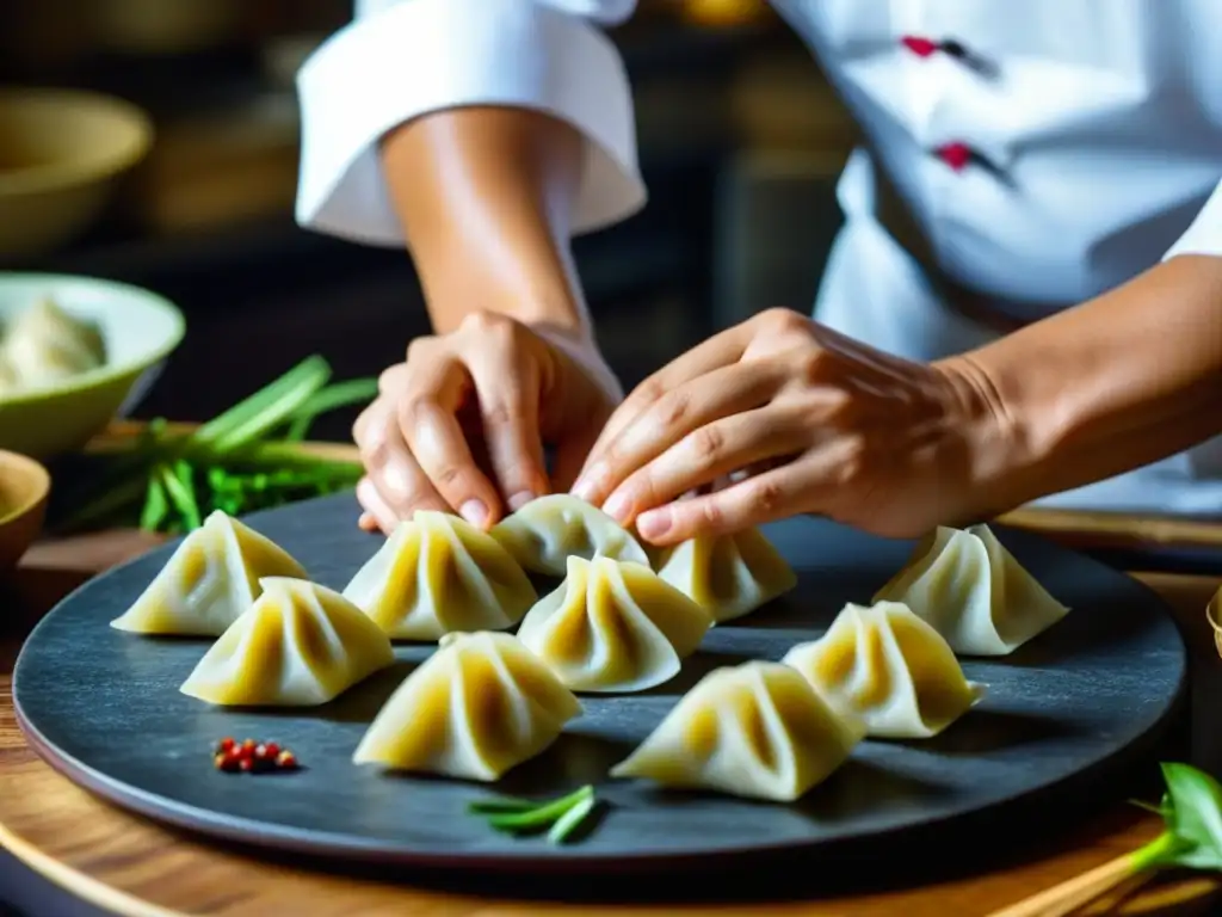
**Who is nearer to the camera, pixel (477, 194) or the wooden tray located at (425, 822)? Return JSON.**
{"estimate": "wooden tray located at (425, 822)"}

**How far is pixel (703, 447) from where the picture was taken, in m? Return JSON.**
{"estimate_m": 0.968}

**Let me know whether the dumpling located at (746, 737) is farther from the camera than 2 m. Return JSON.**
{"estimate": false}

